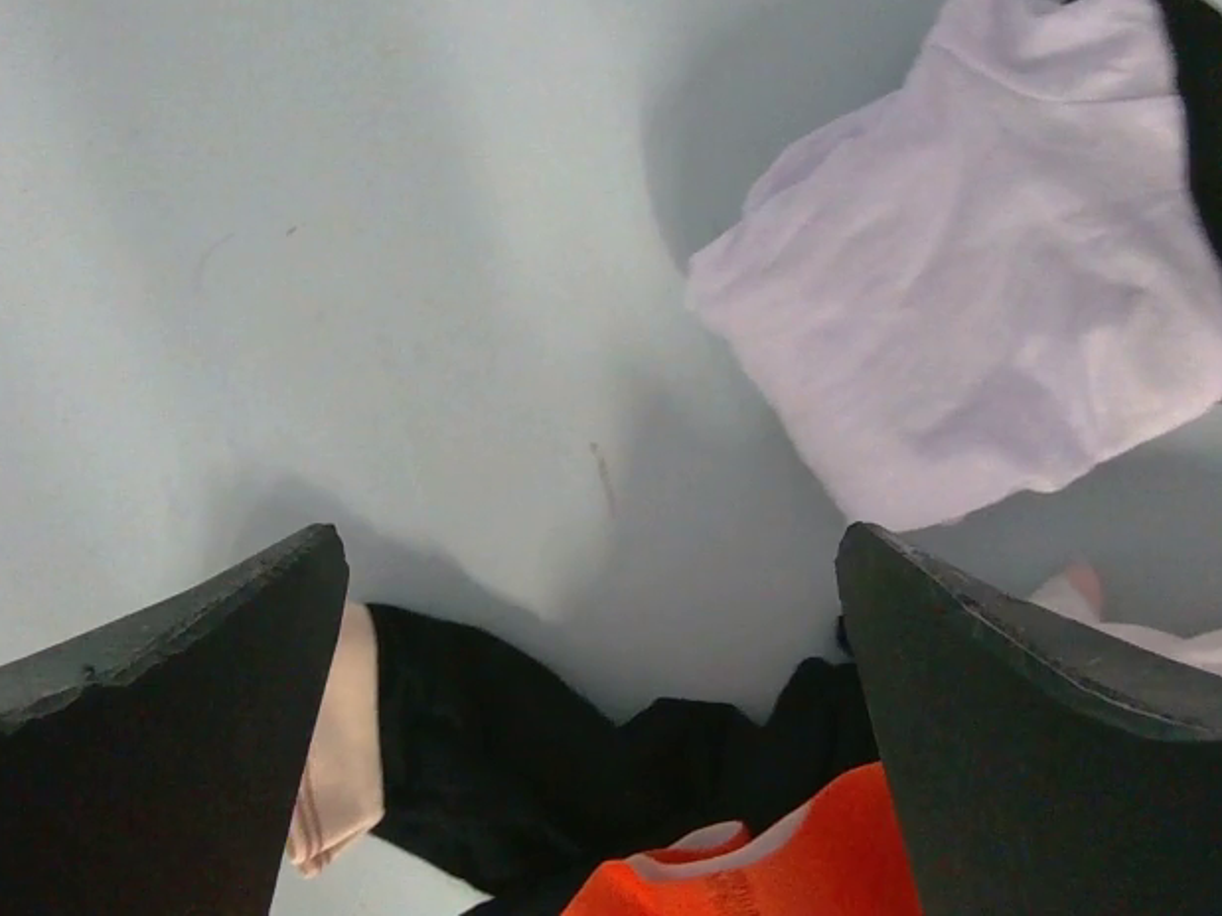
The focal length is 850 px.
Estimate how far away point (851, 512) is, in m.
0.226
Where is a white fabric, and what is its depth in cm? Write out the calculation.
Location: (338, 796)
Edges: (324, 865), (377, 653)
Apparent size = √((377 − 324)² + (865 − 653)²) = 219 px
Real size ≈ 6.8 cm
Distance from the camera = focal length × real size ÷ apparent size = 850 × 6.8 ÷ 219 = 26.4 cm
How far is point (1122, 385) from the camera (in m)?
0.205
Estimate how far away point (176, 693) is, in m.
0.090
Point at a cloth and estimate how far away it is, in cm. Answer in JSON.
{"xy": [822, 867], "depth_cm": 19.6}
